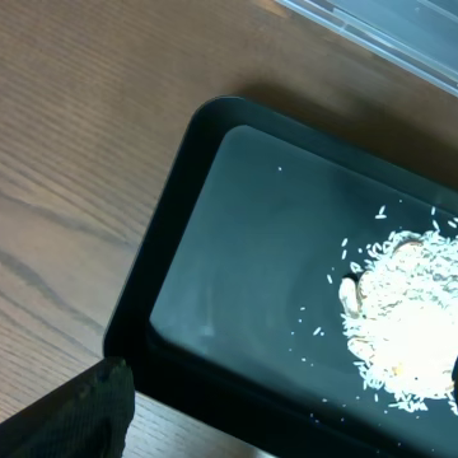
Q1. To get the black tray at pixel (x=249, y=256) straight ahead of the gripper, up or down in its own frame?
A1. The gripper should go down.

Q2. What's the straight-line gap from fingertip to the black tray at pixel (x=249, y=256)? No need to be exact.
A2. Distance is 19 centimetres.

